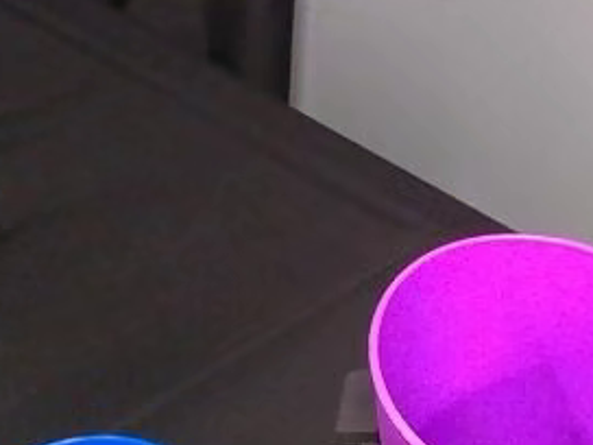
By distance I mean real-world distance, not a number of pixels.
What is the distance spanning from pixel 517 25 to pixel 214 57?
361 millimetres

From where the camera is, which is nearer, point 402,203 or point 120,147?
point 402,203

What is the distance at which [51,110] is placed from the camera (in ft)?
1.938

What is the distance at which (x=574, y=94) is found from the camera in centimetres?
74.7

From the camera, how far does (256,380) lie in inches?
15.44

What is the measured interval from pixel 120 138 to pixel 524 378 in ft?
1.366

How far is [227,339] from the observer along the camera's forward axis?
413 mm

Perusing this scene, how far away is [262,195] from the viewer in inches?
20.16

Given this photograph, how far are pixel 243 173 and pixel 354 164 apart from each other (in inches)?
2.68

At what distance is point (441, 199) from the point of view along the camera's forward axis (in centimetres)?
50.9

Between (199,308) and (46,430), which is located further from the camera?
(199,308)

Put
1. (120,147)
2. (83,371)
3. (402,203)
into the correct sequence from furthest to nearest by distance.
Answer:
1. (120,147)
2. (402,203)
3. (83,371)

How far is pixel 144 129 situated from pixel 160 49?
12.6cm

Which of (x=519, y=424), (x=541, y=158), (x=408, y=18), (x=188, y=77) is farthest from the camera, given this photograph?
(x=408, y=18)

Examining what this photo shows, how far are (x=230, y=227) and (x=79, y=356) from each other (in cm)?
11.3

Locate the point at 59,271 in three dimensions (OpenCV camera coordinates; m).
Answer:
(-0.113, 0.023, 0.454)

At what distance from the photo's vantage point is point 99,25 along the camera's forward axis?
2.313 feet

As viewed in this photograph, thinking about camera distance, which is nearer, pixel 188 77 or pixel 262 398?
pixel 262 398

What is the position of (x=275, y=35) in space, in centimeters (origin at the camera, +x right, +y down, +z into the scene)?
(-2.2, -20.6, 95.4)

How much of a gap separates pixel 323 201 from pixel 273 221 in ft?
0.110

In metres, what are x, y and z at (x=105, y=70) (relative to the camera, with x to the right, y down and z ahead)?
(-0.133, -0.109, 0.639)

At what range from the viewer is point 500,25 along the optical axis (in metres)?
0.780

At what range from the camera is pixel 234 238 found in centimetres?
47.8
